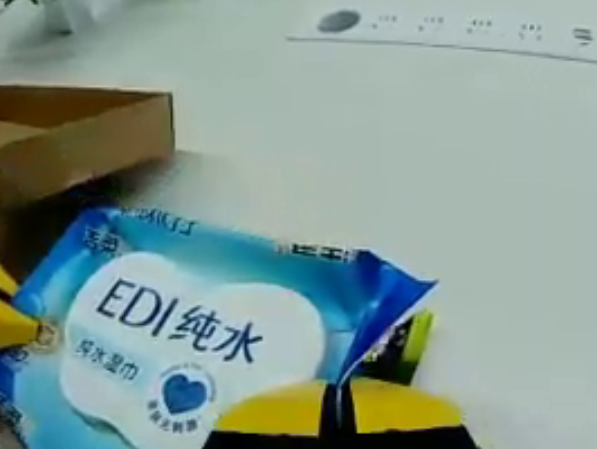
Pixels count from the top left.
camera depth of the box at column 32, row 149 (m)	0.21
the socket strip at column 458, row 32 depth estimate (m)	0.34
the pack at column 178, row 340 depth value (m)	0.16
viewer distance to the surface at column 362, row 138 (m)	0.29
